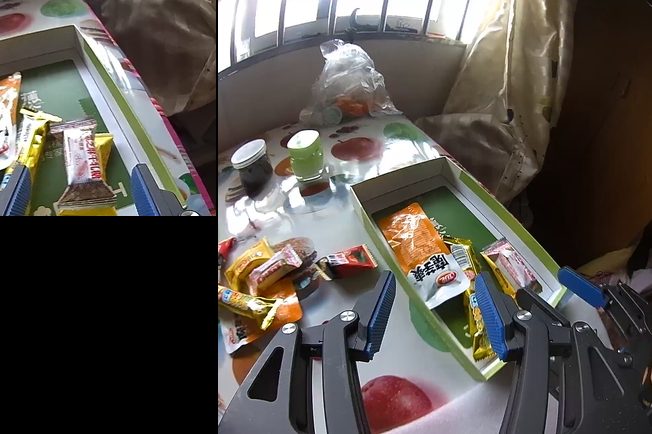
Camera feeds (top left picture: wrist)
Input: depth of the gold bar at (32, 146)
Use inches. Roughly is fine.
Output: About 7 inches
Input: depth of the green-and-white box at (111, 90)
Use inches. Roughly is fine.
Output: About 9 inches
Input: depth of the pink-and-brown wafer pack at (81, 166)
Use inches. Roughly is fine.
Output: About 6 inches
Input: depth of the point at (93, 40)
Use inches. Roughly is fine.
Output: About 13 inches
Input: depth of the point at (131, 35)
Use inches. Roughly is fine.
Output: About 24 inches
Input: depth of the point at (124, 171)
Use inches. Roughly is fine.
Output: About 7 inches
